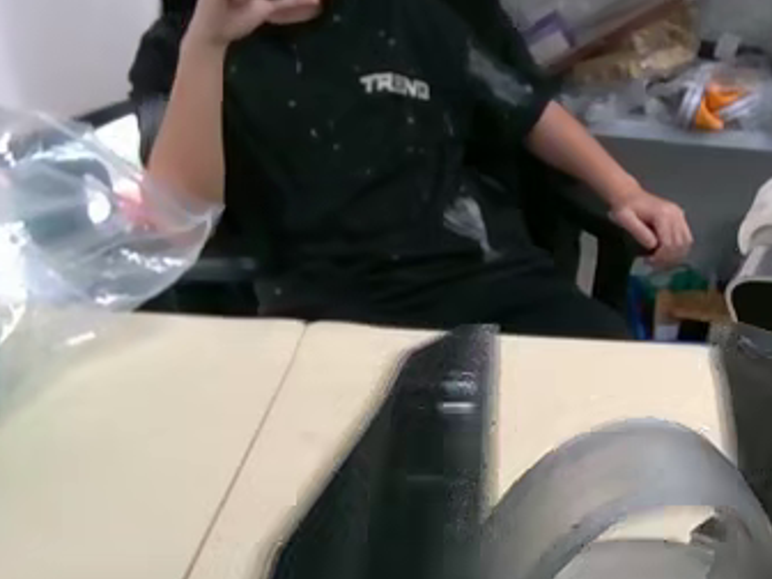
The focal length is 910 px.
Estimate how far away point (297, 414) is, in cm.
51.3
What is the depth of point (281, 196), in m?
1.00
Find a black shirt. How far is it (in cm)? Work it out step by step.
Pixel: (357, 111)
Opposite edges: (225, 153), (532, 126)
Size in the image = √((532 − 225)² + (153 − 126)²) = 308 px
Physical size ≈ 36.1 cm
Distance = focal length × physical size ÷ size in the image = 910 × 36.1 ÷ 308 = 106.7 cm
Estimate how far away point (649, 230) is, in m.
1.08
